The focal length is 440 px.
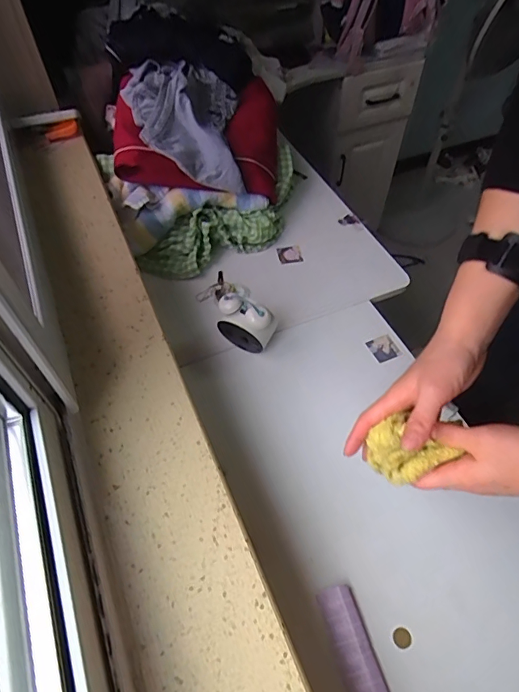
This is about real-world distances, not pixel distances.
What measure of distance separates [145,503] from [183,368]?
283 mm

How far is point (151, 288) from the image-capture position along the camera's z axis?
0.81 m

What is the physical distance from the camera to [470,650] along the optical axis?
0.52 meters

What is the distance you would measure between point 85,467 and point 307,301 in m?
0.47

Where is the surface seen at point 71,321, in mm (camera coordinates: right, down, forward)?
(-248, -32, 586)

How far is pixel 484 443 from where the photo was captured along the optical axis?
34.4 centimetres

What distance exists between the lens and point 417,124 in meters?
1.82

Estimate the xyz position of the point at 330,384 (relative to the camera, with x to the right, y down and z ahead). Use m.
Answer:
(0.112, 0.061, 0.706)

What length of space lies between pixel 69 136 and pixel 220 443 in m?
0.65

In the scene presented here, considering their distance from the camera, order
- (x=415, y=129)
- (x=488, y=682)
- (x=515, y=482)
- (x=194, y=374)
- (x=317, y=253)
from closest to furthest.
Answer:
(x=515, y=482)
(x=488, y=682)
(x=194, y=374)
(x=317, y=253)
(x=415, y=129)

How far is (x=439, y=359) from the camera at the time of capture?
1.227ft

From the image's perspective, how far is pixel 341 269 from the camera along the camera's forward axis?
0.85 meters

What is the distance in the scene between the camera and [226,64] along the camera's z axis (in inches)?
35.82

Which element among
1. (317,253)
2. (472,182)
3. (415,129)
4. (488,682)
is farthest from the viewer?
(472,182)

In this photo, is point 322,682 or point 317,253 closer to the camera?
point 322,682

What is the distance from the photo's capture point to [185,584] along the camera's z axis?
1.343ft

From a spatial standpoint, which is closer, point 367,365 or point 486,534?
point 486,534

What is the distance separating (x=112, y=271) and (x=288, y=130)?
96.7 centimetres

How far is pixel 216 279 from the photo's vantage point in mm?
820

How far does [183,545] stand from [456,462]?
0.26 m

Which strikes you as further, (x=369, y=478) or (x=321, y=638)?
(x=369, y=478)

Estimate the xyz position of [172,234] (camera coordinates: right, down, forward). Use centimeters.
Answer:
(-16.5, -21.1, 84.5)

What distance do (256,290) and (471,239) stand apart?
1.561ft
